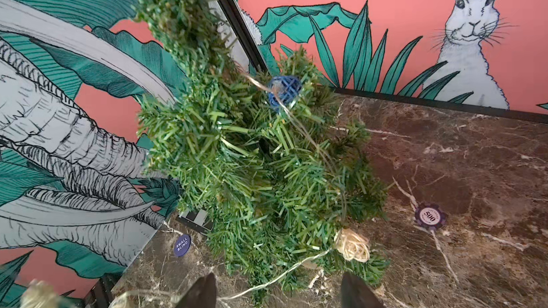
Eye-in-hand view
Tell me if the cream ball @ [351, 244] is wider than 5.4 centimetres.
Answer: No.
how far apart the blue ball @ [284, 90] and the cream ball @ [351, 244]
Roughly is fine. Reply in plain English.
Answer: The 3D distance between the blue ball @ [284, 90] and the cream ball @ [351, 244] comes to 13 centimetres.
